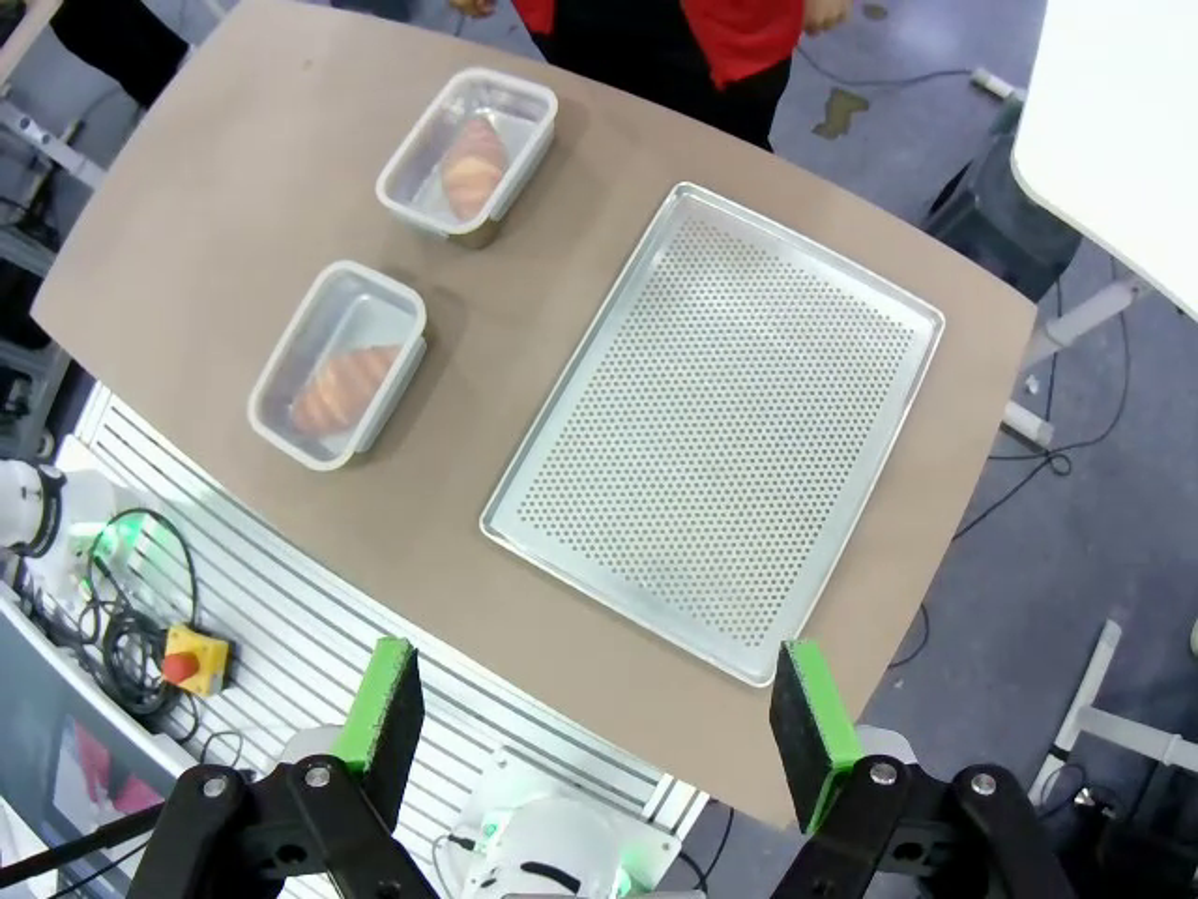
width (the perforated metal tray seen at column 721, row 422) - 31.1 cm.
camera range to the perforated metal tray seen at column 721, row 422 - 62.7 cm.
